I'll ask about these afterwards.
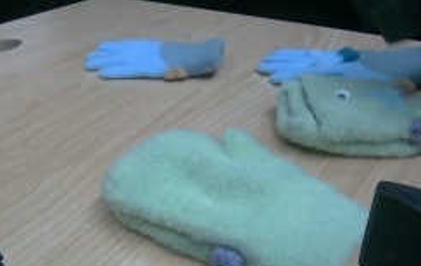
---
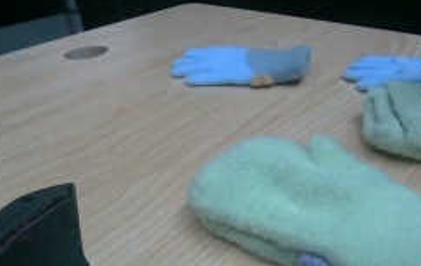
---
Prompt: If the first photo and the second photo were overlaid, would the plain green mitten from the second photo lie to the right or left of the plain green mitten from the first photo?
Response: right

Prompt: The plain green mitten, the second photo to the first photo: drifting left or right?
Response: left

